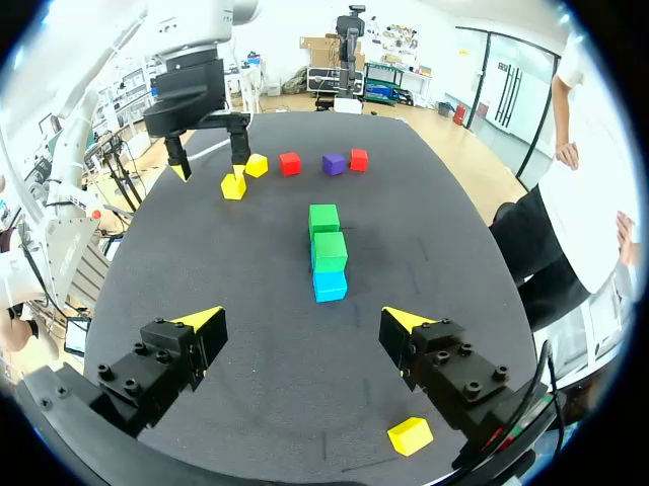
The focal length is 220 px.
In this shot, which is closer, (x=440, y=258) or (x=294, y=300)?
(x=294, y=300)

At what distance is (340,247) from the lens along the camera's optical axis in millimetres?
204

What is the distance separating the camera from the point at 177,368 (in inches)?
2.14

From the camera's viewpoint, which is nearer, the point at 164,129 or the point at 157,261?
the point at 164,129

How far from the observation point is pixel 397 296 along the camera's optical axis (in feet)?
0.762

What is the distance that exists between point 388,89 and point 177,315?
4218 mm

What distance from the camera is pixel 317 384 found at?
0.172 meters

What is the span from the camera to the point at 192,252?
266mm

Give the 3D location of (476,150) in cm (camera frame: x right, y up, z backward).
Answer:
(245.3, 129.0, -230.5)

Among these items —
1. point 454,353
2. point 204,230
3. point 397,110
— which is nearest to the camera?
point 454,353

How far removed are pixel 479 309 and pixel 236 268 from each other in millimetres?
327

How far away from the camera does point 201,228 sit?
0.960ft

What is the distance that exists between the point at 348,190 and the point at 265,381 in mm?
301

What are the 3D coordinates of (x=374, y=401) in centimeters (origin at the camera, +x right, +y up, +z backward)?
(6.2, -16.2, -15.7)

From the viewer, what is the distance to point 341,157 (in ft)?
1.195

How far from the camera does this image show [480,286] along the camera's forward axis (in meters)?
0.233

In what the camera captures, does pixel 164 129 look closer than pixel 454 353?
No

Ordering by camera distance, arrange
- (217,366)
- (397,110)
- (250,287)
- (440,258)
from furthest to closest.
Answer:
(397,110), (440,258), (250,287), (217,366)

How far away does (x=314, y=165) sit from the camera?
0.395 meters

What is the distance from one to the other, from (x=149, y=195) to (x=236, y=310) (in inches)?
12.92

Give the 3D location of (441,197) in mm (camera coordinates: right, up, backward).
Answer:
(247, 74, -349)

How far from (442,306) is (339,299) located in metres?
0.133

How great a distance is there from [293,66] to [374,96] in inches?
60.74
